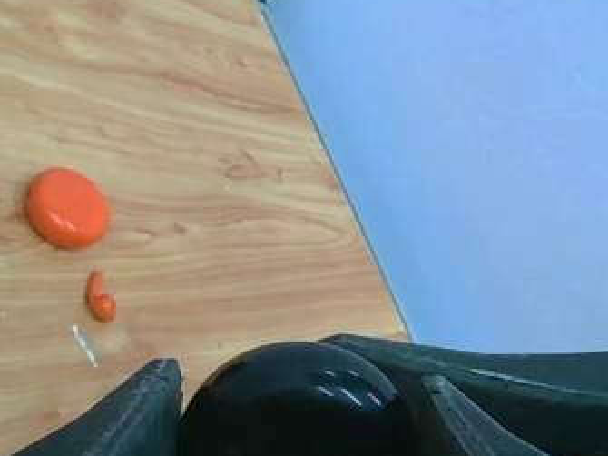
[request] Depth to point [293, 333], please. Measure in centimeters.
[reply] 54 centimetres.
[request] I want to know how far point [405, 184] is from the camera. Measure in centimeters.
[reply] 80 centimetres.
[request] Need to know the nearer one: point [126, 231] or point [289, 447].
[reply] Point [289, 447].
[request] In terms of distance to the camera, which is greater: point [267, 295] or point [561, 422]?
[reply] Point [267, 295].
